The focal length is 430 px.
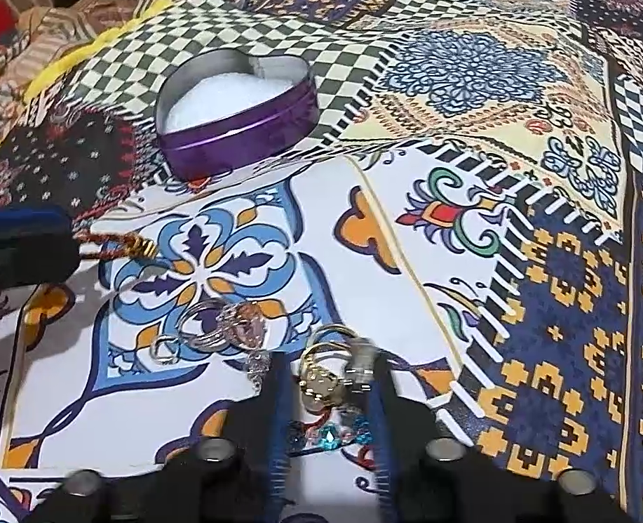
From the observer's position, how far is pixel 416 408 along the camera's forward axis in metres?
0.095

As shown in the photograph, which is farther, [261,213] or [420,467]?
[261,213]

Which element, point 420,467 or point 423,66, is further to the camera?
point 423,66

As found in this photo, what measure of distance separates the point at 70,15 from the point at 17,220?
0.967 meters

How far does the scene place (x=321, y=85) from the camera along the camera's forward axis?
0.916 ft

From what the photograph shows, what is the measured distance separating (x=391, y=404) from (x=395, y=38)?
0.299m

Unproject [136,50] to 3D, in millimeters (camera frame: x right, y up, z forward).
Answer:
(-160, 182, 320)

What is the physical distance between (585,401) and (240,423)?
0.375 ft

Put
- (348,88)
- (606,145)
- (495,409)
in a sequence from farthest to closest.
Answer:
(348,88) → (606,145) → (495,409)

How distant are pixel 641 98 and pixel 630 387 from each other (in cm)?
28.2

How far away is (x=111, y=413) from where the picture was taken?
0.381 feet

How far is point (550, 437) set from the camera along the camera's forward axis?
0.114 m

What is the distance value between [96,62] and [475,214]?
0.341 meters

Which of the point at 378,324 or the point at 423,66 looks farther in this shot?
the point at 423,66

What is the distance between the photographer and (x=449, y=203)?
0.178 metres

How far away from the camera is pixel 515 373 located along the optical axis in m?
0.127

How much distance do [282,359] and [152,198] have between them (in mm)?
150

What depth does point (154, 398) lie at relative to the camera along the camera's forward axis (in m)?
0.123

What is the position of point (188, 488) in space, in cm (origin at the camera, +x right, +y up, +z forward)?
(-2.4, -4.1, 6.8)

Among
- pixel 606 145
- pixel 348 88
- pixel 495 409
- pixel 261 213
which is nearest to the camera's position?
pixel 495 409

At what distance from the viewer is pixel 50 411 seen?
112 mm

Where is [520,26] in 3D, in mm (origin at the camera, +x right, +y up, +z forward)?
(178, 209, 316)

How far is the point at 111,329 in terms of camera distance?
0.140m
